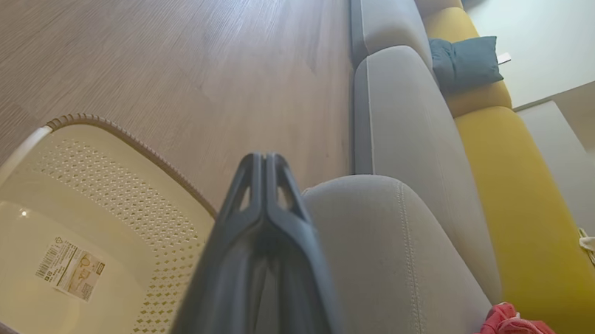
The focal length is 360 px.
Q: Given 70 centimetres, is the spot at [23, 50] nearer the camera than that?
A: Yes.
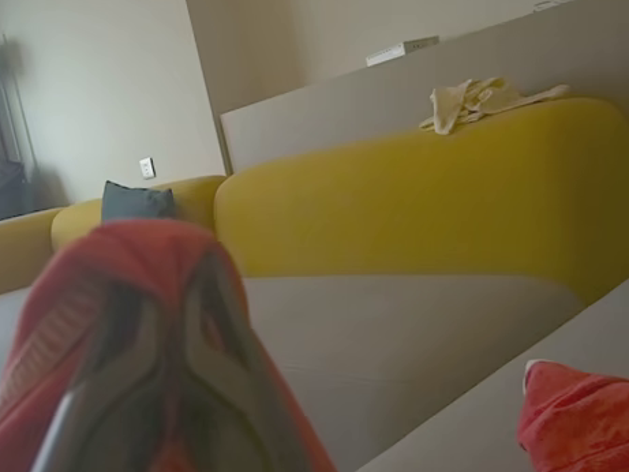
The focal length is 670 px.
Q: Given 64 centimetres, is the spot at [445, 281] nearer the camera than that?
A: No.
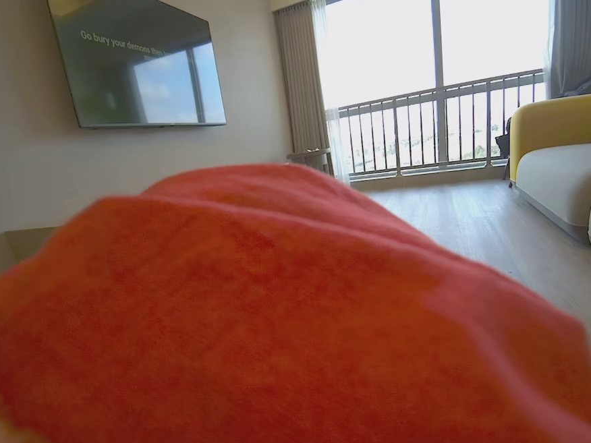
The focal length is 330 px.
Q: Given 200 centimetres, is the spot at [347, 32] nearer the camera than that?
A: No.
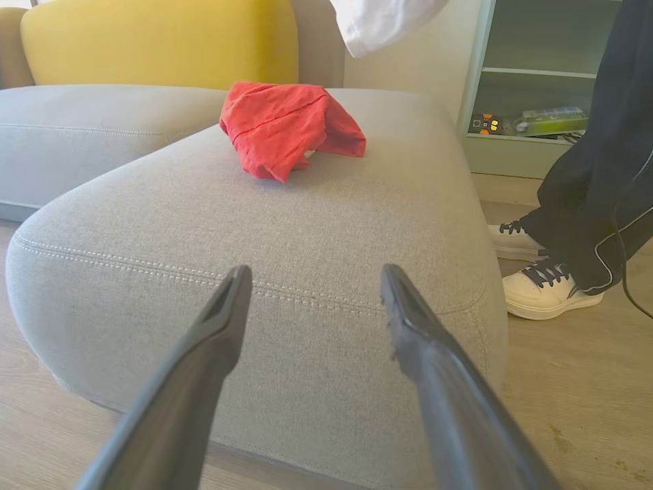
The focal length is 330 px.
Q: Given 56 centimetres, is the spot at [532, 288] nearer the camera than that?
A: No.
